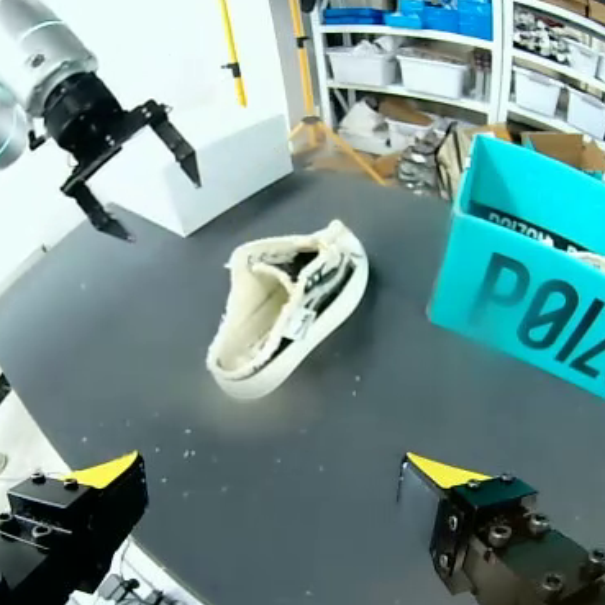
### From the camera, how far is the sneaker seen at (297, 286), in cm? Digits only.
32.9

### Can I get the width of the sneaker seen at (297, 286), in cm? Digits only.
13.3

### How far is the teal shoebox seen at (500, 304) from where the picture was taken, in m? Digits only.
0.306

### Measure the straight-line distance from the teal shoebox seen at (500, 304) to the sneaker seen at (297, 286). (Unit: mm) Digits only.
216

